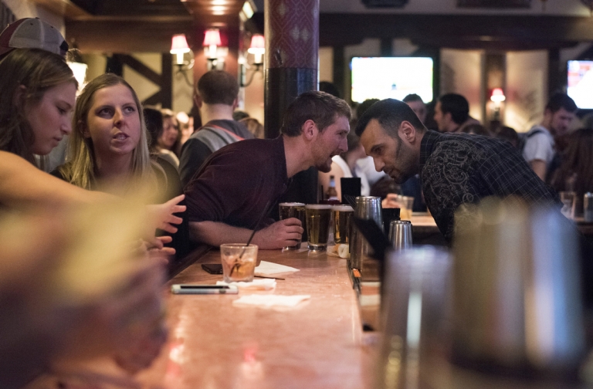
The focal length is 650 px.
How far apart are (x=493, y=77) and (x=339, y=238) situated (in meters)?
7.83

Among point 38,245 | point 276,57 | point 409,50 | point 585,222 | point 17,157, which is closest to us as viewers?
point 38,245

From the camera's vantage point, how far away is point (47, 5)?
7469mm

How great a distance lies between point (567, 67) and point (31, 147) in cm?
908

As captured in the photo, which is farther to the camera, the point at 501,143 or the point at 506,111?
the point at 506,111

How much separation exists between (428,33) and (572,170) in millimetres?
4926

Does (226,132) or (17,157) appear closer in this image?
(17,157)

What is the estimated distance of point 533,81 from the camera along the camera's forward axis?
9414mm

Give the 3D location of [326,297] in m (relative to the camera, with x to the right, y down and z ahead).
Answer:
(0.07, 0.24, 1.51)

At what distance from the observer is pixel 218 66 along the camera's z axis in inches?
297

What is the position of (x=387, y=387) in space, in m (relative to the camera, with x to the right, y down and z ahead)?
(0.11, 0.23, 0.79)

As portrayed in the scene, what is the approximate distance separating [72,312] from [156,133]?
358cm

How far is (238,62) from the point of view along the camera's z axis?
779cm

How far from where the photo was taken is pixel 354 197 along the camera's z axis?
2.37 metres

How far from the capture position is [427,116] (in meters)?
6.59

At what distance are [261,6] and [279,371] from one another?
27.9ft

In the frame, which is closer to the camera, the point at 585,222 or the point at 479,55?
the point at 585,222

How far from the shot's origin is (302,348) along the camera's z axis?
107cm

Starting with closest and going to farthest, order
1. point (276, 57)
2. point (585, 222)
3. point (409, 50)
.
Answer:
point (276, 57)
point (585, 222)
point (409, 50)

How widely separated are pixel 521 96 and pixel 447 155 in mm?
7771

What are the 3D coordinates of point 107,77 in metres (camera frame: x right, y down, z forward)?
(-0.63, -0.39, 2.20)

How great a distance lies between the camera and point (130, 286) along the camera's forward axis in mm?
850

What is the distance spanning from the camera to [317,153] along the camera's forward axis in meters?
2.89
